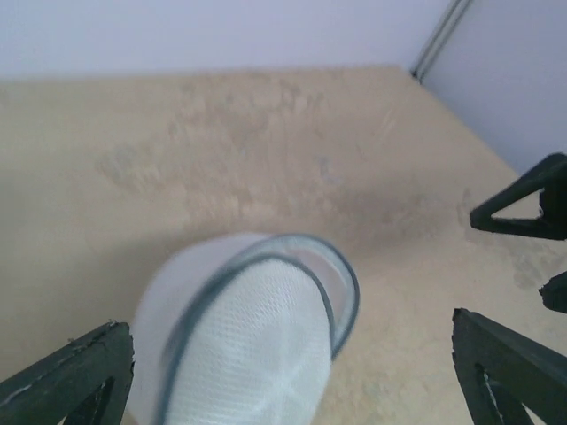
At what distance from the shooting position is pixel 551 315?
0.44 m

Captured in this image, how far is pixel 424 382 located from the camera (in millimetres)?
336

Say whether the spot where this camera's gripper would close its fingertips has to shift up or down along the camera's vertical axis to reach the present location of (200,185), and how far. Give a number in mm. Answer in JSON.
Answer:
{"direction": "up", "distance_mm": 67}

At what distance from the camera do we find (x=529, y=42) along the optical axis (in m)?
0.62

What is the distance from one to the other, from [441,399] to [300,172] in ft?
1.00

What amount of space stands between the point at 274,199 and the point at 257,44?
29.9 cm

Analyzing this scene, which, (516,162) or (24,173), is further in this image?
(516,162)

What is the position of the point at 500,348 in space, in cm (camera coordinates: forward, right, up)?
(7.2, 4.5, -2.8)

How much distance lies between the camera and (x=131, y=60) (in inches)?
19.26

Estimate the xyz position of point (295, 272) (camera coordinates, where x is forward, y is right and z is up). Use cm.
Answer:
(25.3, 0.8, -4.3)

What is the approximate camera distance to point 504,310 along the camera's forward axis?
0.42 m

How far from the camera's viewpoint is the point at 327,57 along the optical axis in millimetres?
664

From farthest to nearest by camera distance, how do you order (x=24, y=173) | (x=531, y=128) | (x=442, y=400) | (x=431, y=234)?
(x=531, y=128) > (x=431, y=234) > (x=24, y=173) > (x=442, y=400)

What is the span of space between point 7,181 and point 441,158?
60.6 centimetres

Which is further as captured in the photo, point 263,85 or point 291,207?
point 263,85

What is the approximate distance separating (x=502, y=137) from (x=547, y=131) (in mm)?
79

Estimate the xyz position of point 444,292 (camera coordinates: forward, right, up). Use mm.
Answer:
(412, 191, -94)

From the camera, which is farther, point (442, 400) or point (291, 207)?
point (291, 207)

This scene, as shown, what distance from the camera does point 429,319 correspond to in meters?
0.38

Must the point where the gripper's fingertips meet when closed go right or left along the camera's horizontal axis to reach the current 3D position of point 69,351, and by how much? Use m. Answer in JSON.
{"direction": "left", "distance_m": 0.048}

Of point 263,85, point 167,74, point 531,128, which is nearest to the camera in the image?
point 167,74

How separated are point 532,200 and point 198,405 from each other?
616 millimetres

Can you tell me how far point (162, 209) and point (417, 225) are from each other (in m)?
0.33

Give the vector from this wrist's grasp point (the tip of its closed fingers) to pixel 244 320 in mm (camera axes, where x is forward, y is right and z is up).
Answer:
(113, -26, -31)

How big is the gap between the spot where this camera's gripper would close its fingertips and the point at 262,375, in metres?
0.13

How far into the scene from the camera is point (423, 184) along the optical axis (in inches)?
20.92

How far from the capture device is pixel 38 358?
0.26 meters
